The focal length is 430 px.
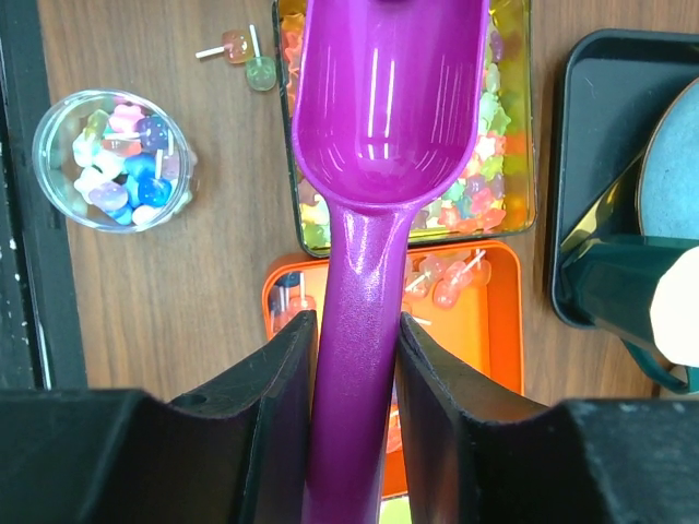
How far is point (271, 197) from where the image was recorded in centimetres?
32.6

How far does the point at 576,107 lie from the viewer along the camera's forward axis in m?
0.36

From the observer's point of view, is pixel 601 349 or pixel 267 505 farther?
pixel 601 349

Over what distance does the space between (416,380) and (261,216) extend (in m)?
0.26

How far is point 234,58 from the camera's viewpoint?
11.86 inches

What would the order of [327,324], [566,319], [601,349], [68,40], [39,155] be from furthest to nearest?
1. [601,349]
2. [566,319]
3. [68,40]
4. [39,155]
5. [327,324]

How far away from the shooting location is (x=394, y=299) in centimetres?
12.3

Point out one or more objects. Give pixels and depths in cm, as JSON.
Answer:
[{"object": "worktop", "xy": [209, 273], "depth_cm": 32.7}, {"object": "purple scoop", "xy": [389, 121], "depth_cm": 14.3}]

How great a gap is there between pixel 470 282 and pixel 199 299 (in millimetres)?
217

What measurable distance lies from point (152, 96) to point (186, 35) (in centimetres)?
4.9

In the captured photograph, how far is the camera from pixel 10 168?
0.957 feet

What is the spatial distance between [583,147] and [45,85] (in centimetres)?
41.2

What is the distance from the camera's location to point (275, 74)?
309 millimetres

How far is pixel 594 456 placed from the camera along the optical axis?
30mm

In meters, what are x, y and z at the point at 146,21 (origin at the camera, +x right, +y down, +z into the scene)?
(-0.145, -0.170, 0.292)

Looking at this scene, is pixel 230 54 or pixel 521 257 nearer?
pixel 230 54

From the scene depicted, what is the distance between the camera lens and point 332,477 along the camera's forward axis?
0.12m

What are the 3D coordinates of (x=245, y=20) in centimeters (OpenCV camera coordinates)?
(-8.0, -17.7, 30.3)
